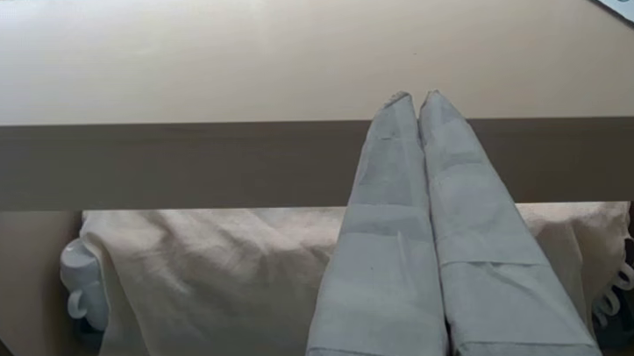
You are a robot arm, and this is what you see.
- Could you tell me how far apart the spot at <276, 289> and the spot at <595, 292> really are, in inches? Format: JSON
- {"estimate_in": 16.7}
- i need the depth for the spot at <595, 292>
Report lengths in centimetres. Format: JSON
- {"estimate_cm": 73.7}
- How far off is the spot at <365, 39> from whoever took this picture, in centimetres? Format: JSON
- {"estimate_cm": 50.8}
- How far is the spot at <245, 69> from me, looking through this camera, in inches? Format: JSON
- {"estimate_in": 19.0}
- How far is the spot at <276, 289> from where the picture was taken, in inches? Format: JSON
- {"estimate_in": 30.3}
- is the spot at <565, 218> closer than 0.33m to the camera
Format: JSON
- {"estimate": false}
